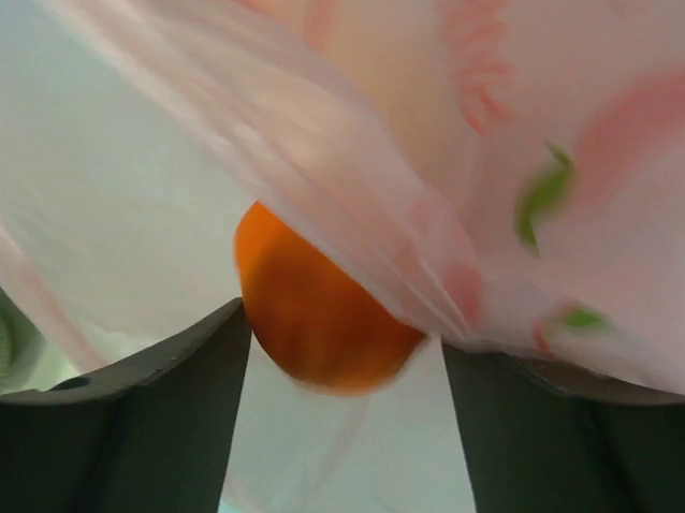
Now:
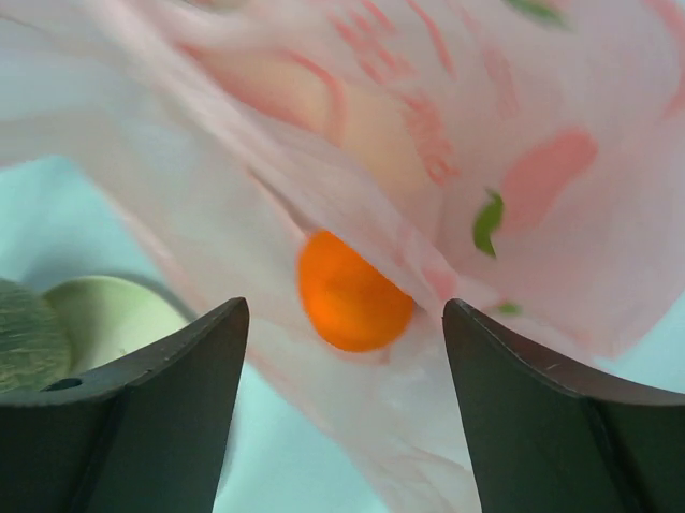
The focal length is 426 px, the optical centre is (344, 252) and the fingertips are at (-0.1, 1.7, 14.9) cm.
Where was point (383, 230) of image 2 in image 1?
[383, 202]
